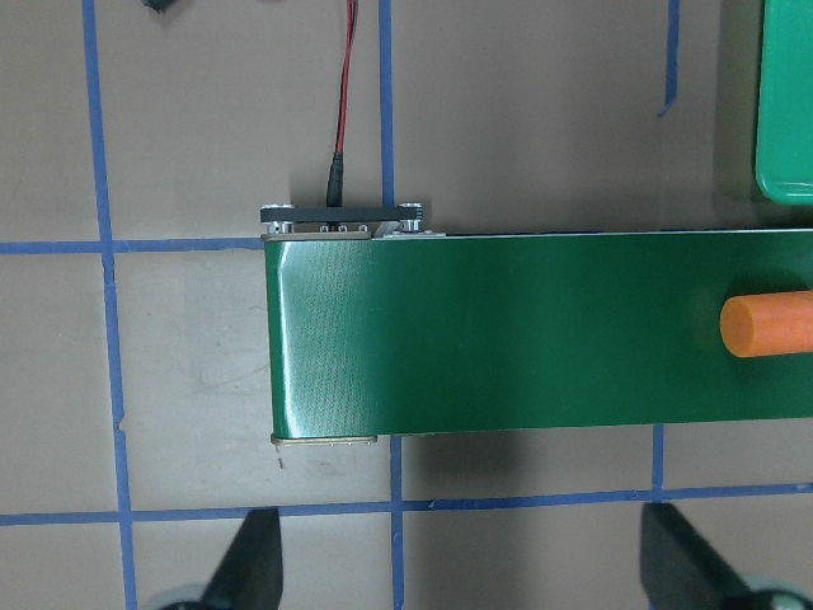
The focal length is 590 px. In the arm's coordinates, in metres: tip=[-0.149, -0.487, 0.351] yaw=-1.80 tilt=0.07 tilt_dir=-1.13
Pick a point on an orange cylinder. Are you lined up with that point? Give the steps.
Orange cylinder: at (760, 324)
Going straight down, the gripper lands at: (408, 358)
Error right in the picture ≈ 0.253 m
Error up in the picture ≈ 0.022 m
Picture right, in the arm's axes = (cos(yaw), sin(yaw)) = (cos(-1.80), sin(-1.80)) = (-0.227, -0.974)
Picture up, in the arm's axes = (-sin(yaw), cos(yaw)) = (0.974, -0.227)
Move = error right × picture right + error up × picture up = 0.253 × (-0.227, -0.974) + 0.022 × (0.974, -0.227) = (-0.036, -0.251) m
New position = tip + move = (-0.149, -0.487) + (-0.036, -0.251) = (-0.185, -0.738) m
Length of the move = √((-0.036)² + (-0.251)²) = 0.254 m
Lined up (within 0.02 m)? 0.254 ≥ 0.02, so no
